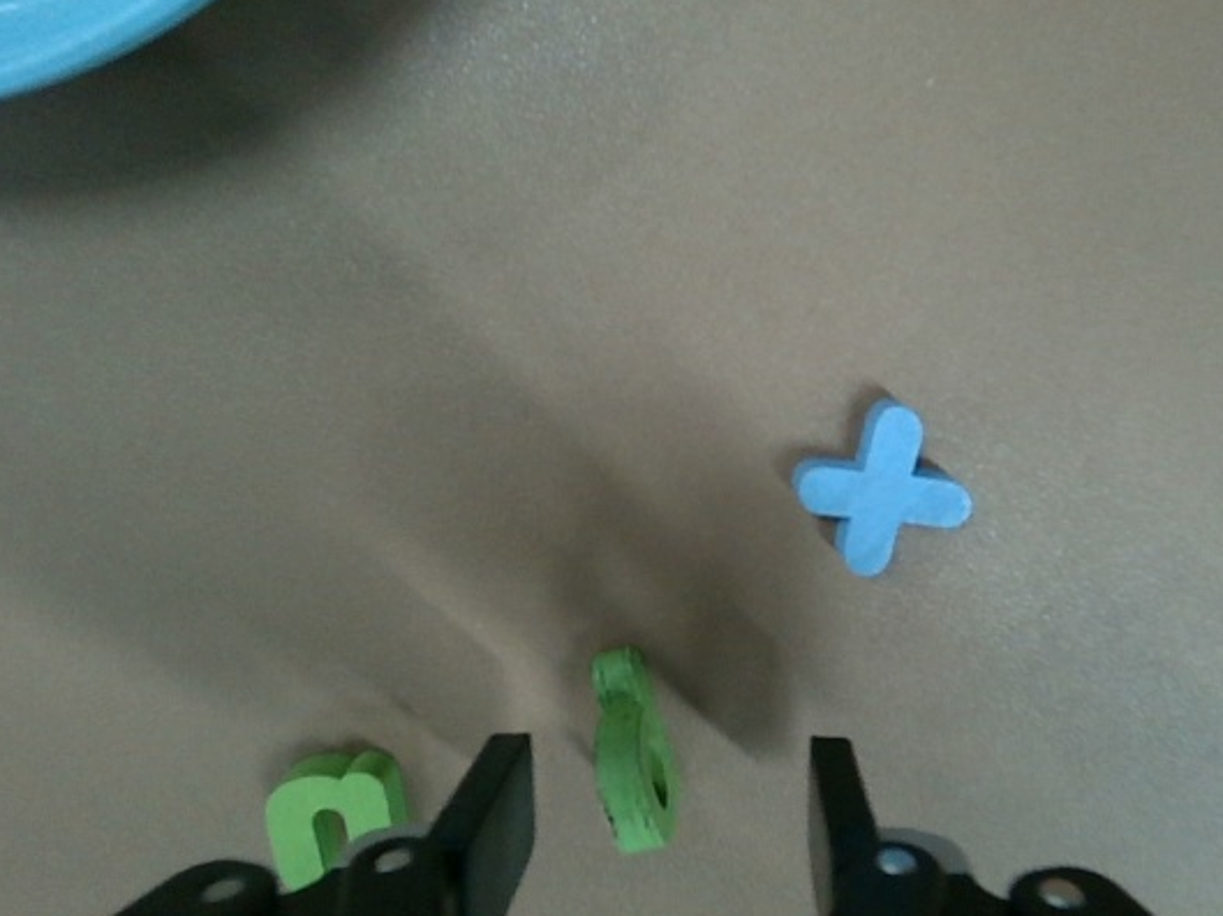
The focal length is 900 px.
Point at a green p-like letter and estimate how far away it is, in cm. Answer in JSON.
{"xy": [338, 796], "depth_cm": 16.4}
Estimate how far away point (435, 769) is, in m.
0.170
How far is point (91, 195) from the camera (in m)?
0.143
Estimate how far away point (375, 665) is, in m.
0.165
